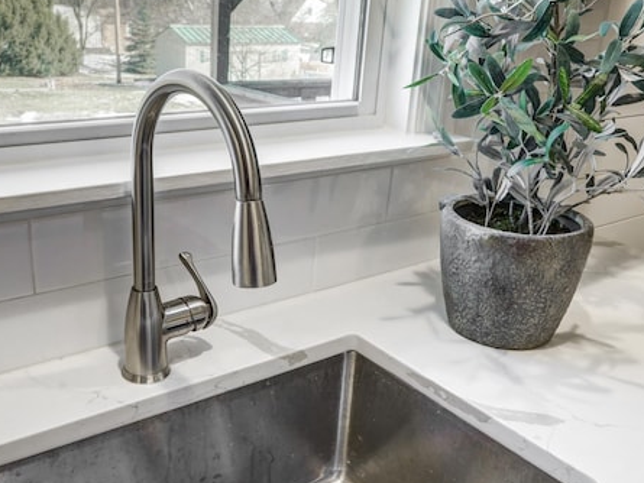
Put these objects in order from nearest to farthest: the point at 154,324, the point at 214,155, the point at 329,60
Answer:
the point at 154,324, the point at 214,155, the point at 329,60

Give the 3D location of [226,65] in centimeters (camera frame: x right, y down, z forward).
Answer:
(-15, -27, 104)

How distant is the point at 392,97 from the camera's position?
47.5 inches

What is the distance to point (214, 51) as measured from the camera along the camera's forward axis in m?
1.02

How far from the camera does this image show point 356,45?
117cm

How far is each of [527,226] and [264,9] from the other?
0.52 meters

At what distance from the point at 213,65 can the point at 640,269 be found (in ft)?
2.84

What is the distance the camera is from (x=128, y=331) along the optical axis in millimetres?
811

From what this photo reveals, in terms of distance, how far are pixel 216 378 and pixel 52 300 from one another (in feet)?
0.75

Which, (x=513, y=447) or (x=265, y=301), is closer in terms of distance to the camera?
(x=513, y=447)

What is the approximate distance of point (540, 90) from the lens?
4.25 ft

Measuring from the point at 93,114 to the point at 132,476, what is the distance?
484 millimetres

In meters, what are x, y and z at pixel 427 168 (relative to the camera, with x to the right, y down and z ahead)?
(0.18, -0.13, 1.18)

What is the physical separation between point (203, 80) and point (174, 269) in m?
0.34

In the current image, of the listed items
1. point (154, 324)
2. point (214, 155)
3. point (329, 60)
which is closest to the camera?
point (154, 324)

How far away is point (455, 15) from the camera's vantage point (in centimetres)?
95

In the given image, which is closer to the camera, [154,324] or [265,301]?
[154,324]

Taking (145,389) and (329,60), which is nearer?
(145,389)

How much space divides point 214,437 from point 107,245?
29 centimetres

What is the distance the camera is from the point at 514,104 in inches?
33.9

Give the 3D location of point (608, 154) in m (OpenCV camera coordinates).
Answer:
(0.61, -0.19, 1.48)

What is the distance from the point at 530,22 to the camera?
32.9 inches

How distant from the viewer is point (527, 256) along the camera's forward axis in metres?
0.91
